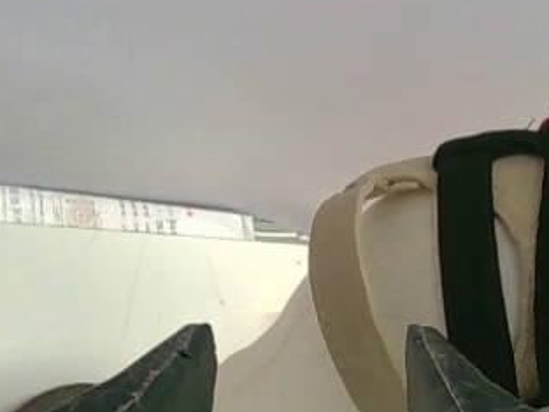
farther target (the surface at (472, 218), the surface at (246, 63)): the surface at (246, 63)
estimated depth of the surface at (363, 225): 21.2 cm
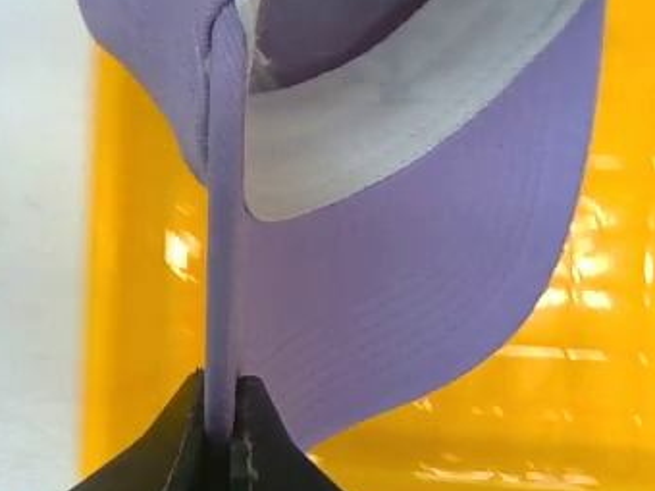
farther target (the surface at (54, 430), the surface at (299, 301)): the surface at (54, 430)
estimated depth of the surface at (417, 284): 19.0 cm
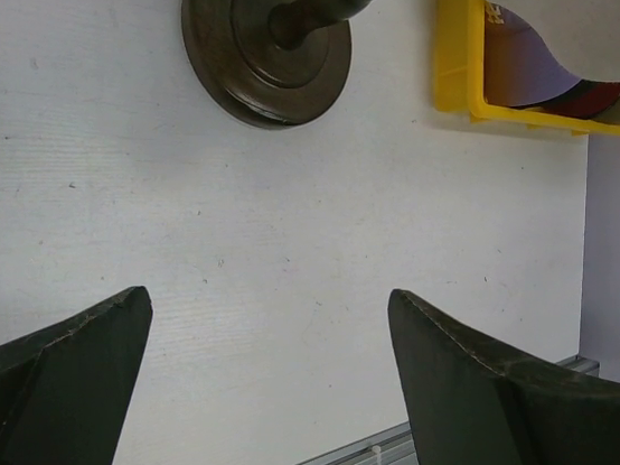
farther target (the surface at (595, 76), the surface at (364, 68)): the surface at (364, 68)
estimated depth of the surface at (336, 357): 43.8 cm
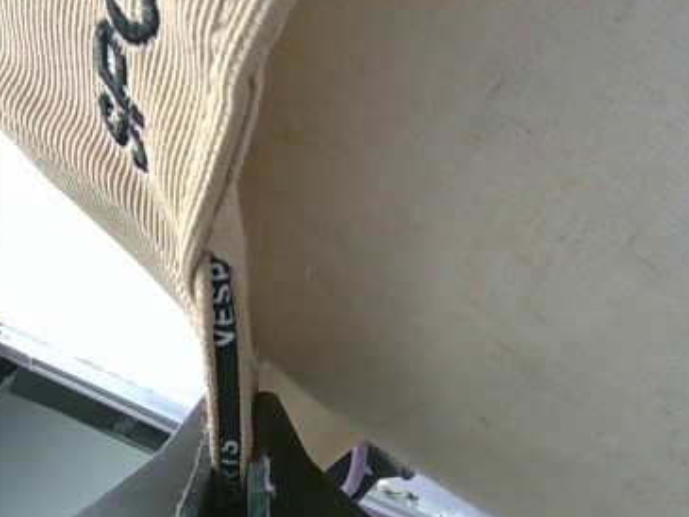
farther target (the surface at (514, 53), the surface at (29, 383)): the surface at (29, 383)
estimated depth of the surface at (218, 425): 10.5 cm
